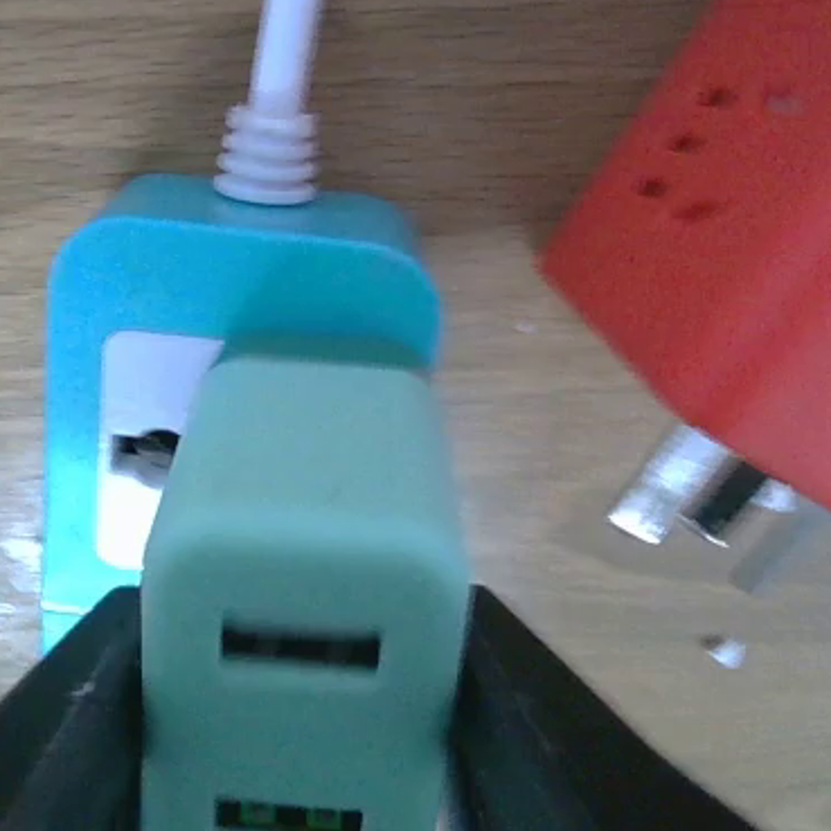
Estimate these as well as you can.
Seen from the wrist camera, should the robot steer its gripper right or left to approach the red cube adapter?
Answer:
Right.
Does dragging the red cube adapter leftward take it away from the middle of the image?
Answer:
No.
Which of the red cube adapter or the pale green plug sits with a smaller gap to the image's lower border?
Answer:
The pale green plug.
